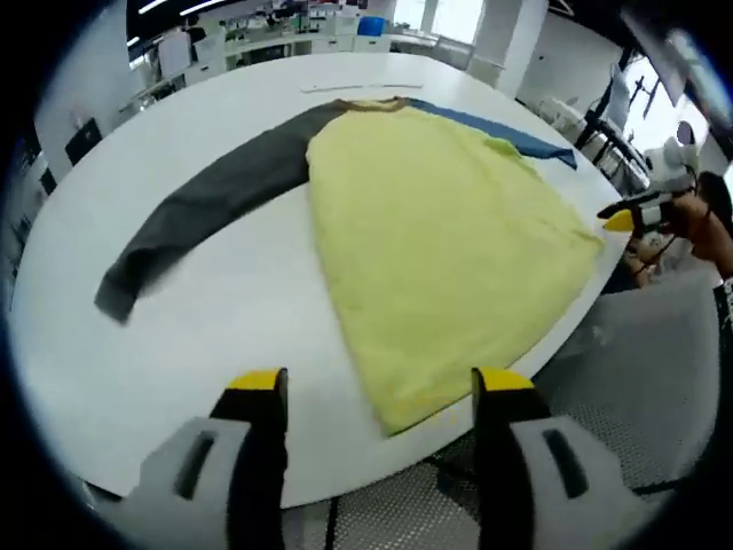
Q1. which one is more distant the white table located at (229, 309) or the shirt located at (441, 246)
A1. The shirt.

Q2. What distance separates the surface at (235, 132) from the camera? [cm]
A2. 29.1 centimeters.

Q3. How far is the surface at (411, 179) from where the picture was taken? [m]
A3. 0.252 meters.

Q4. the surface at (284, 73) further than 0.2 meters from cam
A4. Yep.

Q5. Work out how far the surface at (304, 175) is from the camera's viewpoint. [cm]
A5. 23.9 centimeters.

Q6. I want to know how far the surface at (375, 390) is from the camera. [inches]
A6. 5.6 inches.

